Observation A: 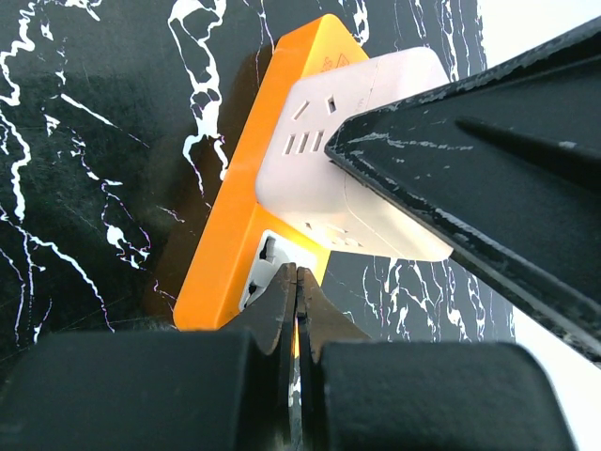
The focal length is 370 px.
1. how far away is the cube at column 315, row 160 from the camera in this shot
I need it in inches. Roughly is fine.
5 inches
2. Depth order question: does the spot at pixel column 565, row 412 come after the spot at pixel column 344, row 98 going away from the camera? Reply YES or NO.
YES
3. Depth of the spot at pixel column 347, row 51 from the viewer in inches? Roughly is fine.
7 inches
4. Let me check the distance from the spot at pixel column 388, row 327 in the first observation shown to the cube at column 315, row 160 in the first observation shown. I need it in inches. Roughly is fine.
7 inches
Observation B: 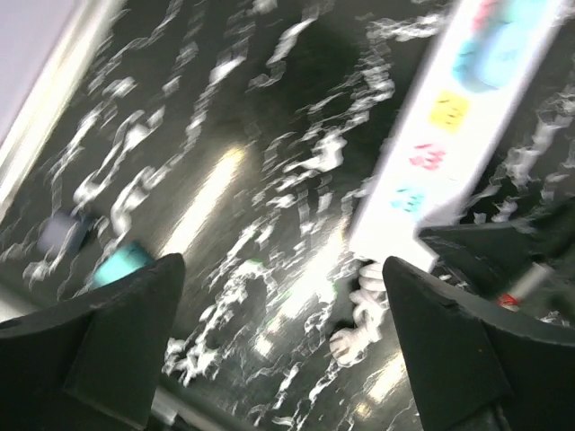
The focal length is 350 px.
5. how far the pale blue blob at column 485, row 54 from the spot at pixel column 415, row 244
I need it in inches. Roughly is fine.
6 inches
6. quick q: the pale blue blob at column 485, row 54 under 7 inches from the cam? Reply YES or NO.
NO
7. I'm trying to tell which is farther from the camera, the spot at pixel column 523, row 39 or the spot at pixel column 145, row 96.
the spot at pixel column 145, row 96
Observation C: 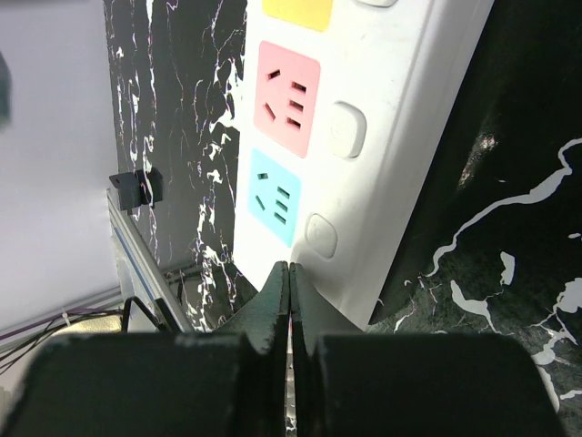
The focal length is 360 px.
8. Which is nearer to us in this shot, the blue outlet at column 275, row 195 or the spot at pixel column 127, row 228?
the blue outlet at column 275, row 195
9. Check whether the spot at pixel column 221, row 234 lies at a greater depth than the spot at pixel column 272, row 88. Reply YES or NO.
YES
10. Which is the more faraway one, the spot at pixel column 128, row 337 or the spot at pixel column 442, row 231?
the spot at pixel column 442, row 231
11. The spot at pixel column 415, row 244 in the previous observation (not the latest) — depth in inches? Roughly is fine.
13 inches
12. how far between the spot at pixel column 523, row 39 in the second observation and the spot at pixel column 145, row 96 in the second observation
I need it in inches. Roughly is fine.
13 inches
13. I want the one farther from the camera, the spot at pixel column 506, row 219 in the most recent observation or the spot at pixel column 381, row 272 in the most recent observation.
the spot at pixel column 381, row 272 in the most recent observation
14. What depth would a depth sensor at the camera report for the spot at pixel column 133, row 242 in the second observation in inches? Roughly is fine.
14 inches
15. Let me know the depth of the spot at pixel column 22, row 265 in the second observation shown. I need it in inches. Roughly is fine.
14 inches
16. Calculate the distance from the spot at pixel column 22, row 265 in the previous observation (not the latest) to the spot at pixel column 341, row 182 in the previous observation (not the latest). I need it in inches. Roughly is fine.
14 inches
